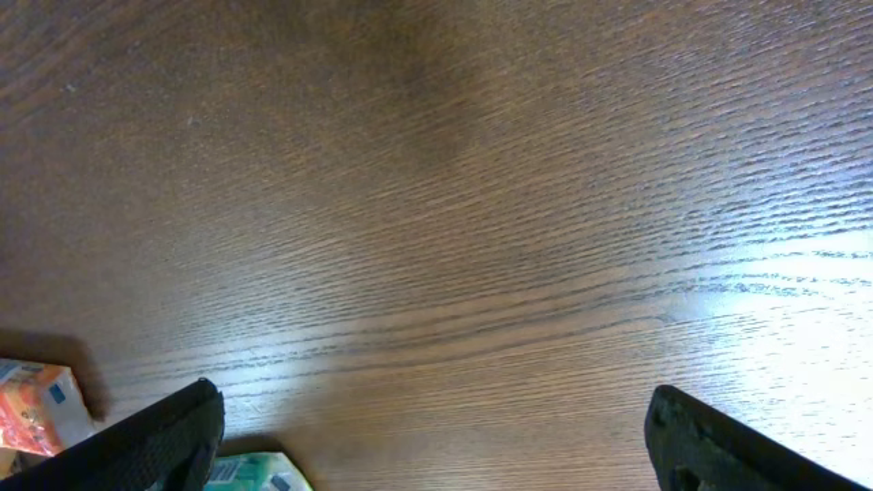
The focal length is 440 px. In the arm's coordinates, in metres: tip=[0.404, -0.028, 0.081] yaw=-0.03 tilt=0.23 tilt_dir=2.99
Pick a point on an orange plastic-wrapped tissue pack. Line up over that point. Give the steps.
Orange plastic-wrapped tissue pack: pixel (47, 423)
Where the gripper would land: (484, 247)
Offset right in the picture: about -0.250 m
Offset up in the picture: about -0.132 m
Picture right, in the arm's axes = (cos(yaw), sin(yaw)) = (cos(-0.03), sin(-0.03)) = (1.000, -0.030)
Picture up, in the arm's axes = (-sin(yaw), cos(yaw)) = (0.030, 1.000)
Move = offset right * picture right + offset up * picture up = -0.250 * (1.000, -0.030) + (-0.132) * (0.030, 1.000) = (-0.254, -0.124) m
Target = tip + move = (0.404, -0.028) + (-0.254, -0.124) = (0.150, -0.152) m
Distance to move = sqrt((-0.254)^2 + (-0.124)^2) = 0.283 m
Lined up to begin with (within 0.02 m)? 0.283 >= 0.02, so no
